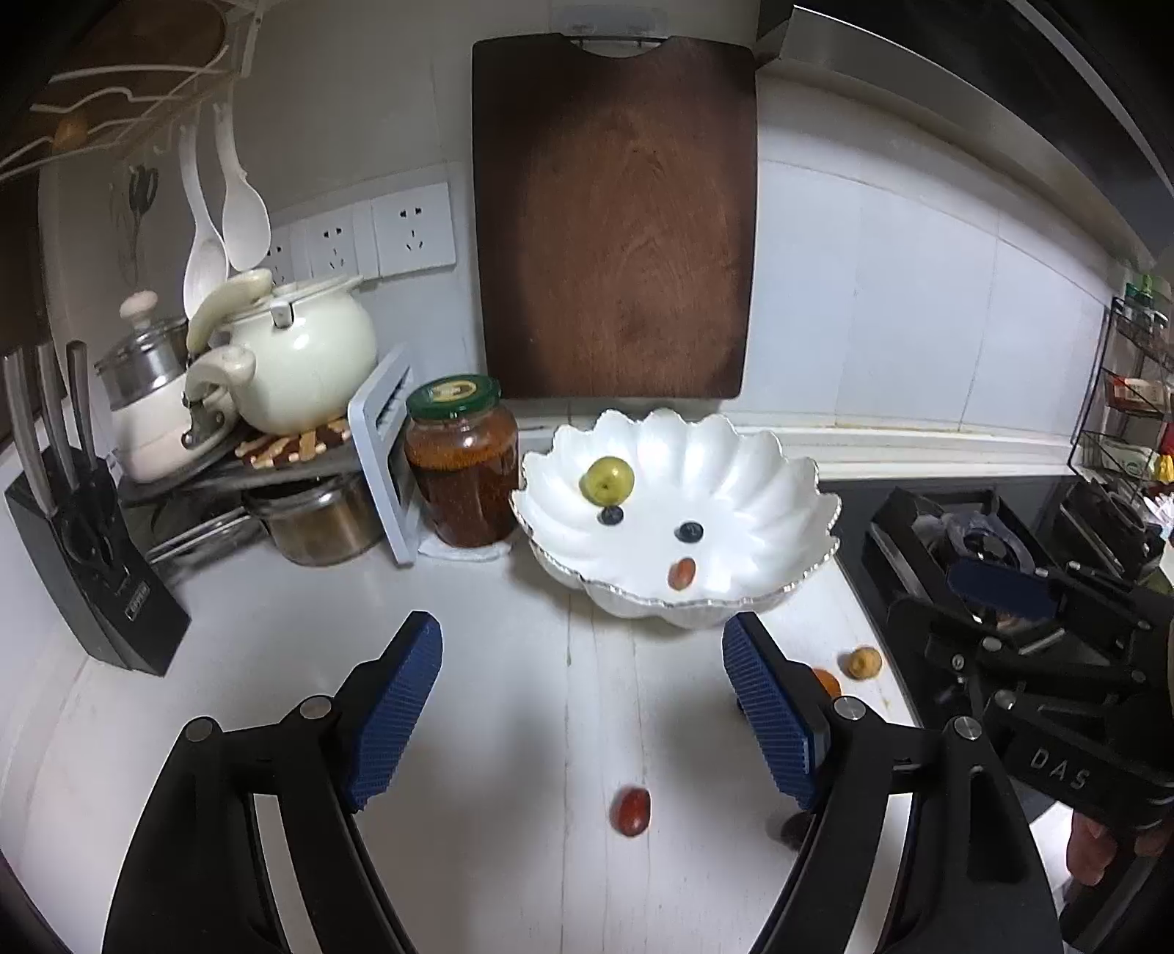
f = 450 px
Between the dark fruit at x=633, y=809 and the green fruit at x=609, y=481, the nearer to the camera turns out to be the dark fruit.
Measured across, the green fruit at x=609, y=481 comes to 0.048 meters.
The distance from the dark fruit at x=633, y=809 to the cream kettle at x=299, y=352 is 0.407 meters.
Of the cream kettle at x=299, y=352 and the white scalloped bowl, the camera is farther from the white scalloped bowl.
